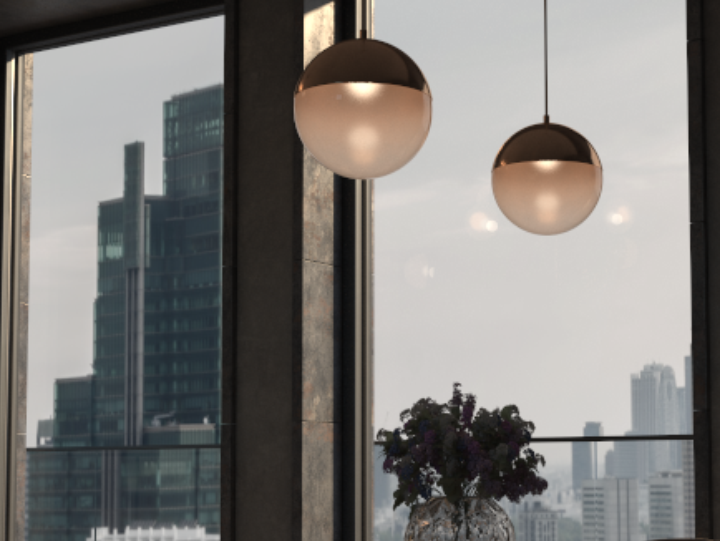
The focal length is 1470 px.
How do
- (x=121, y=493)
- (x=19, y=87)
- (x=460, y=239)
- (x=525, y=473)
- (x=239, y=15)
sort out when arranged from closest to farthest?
(x=525, y=473) → (x=460, y=239) → (x=239, y=15) → (x=121, y=493) → (x=19, y=87)

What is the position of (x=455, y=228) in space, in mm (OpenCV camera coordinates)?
(359, -157, 5490)

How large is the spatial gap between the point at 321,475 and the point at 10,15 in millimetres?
2581

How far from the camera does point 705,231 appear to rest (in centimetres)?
463

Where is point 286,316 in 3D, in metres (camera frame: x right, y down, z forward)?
(-0.27, 0.17, 5.55)

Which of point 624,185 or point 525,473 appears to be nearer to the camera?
point 525,473

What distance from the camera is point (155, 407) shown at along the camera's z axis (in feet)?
20.4

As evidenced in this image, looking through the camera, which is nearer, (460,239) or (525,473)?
(525,473)

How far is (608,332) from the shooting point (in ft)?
16.7

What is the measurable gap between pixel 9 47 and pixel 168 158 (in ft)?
3.59

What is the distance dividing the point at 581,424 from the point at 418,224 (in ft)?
3.36

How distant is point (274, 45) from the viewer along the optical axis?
18.8 feet

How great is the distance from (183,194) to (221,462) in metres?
1.25

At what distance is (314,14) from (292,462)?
67.0 inches

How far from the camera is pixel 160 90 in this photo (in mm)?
6400

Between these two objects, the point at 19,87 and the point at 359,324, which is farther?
the point at 19,87

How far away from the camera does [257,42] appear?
19.0ft

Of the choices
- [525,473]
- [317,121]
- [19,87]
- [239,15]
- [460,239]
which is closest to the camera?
[317,121]

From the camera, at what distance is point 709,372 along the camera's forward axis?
4571 millimetres

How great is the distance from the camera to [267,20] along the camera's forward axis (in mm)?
5759

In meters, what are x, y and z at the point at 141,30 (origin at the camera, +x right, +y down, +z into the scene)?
(-0.93, -1.03, 6.50)

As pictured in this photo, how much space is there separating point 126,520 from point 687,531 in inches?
98.9

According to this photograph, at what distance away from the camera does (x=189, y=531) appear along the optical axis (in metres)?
6.03
